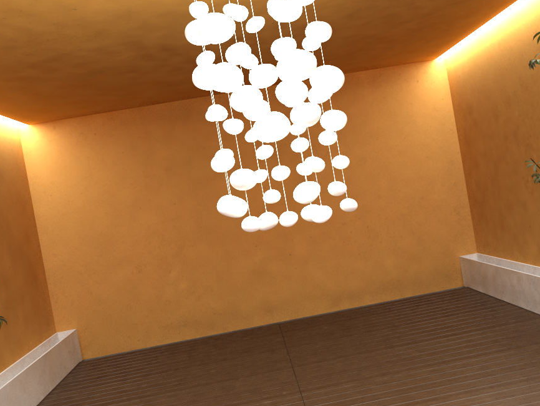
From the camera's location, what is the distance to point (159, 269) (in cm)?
703

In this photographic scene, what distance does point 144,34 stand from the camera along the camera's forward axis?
4.23 metres

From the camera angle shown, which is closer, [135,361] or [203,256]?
[135,361]

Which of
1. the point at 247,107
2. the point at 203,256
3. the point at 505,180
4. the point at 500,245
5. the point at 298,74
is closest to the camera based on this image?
the point at 298,74

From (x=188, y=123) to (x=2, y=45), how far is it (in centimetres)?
319

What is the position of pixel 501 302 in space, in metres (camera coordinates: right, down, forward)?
(2.58, 1.10, 6.10)

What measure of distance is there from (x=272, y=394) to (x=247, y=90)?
9.56ft

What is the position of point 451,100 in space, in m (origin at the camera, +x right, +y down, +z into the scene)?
(2.38, -1.35, 7.22)

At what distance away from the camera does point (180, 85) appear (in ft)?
20.4

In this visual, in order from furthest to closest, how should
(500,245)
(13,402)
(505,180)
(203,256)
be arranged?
(203,256) > (500,245) > (505,180) > (13,402)

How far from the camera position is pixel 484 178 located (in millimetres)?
6654

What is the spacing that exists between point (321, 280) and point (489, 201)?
7.53ft

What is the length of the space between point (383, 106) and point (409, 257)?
6.56 ft

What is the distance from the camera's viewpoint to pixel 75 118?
696cm

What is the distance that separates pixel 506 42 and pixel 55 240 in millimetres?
5677

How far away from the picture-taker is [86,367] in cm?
652

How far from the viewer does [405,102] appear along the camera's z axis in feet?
23.6

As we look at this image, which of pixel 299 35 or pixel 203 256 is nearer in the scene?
pixel 299 35

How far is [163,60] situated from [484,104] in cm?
367

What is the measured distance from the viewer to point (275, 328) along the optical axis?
6.74 metres

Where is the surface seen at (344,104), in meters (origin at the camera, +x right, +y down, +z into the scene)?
(0.97, -1.27, 7.14)

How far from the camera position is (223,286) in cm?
707

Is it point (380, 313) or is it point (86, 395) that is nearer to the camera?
point (86, 395)
